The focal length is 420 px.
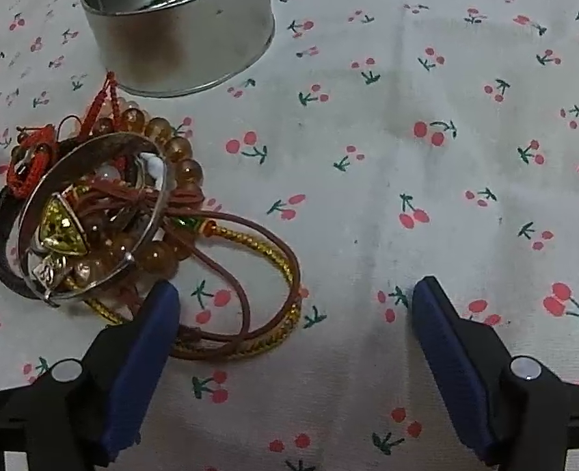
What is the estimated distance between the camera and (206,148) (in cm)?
17.4

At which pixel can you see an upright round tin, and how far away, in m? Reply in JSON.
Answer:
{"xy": [184, 24], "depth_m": 0.159}

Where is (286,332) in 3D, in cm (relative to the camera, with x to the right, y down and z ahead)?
(-0.1, 2.8, 12.2)

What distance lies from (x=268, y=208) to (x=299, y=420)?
77 millimetres

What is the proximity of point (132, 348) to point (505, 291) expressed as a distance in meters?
0.108

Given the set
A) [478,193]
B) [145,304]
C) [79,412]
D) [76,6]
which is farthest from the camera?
[76,6]

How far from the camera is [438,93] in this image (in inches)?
6.35

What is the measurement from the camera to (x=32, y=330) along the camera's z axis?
0.442 feet

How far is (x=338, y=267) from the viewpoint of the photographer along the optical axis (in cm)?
13.3

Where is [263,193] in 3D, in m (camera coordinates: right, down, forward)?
(-0.010, -0.016, 0.157)

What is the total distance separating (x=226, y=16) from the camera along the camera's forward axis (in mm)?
166

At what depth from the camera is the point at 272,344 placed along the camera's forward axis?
0.394 feet

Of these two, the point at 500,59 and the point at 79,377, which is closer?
the point at 79,377

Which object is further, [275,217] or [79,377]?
[275,217]

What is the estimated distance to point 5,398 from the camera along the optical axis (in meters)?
0.072

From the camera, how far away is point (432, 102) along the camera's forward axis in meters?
0.160

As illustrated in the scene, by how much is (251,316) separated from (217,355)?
0.017 meters
